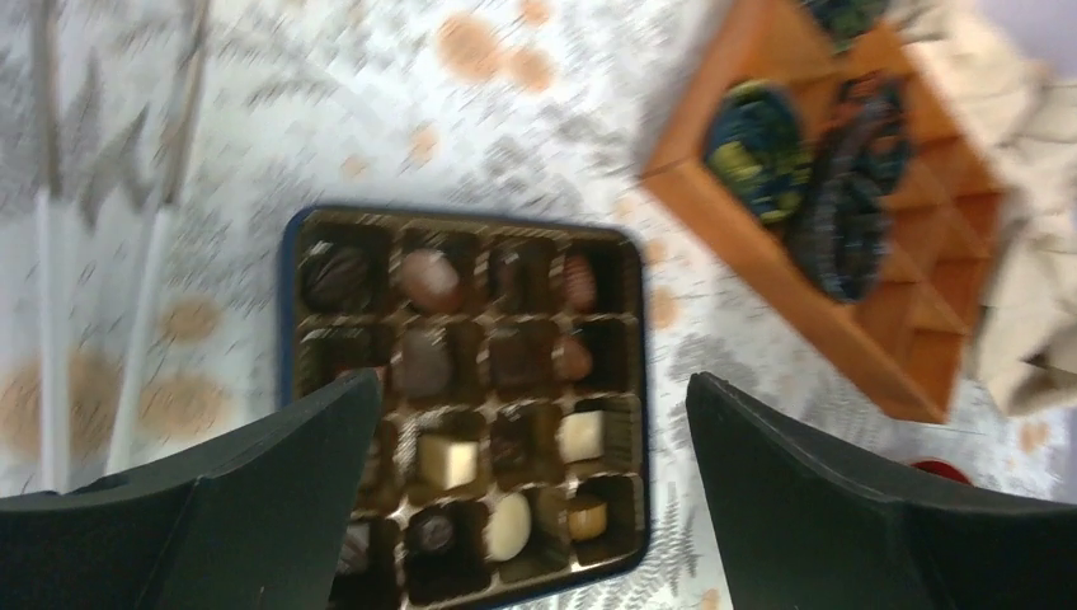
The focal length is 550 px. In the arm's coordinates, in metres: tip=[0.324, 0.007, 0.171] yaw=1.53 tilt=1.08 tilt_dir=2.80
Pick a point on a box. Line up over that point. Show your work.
Box: at (290, 317)
Spot straight below the gripper: (413, 379)
Offset right in the image ~ -0.055 m
Offset up in the image ~ 0.025 m
Image right, in the arm's axes = (cos(yaw), sin(yaw)) = (cos(1.53), sin(1.53)) = (0.041, 0.999)
Image up, in the arm's axes = (-sin(yaw), cos(yaw)) = (-0.999, 0.041)
Move = offset right * image right + offset up * image up = -0.055 * (0.041, 0.999) + 0.025 * (-0.999, 0.041) = (-0.027, -0.054) m
Goal = tip + move = (0.324, 0.007) + (-0.027, -0.054) = (0.297, -0.047) m
Distance to move = sqrt((-0.027)**2 + (-0.054)**2) = 0.060 m
Lined up before the move (within 0.02 m)? 0.060 >= 0.02, so no
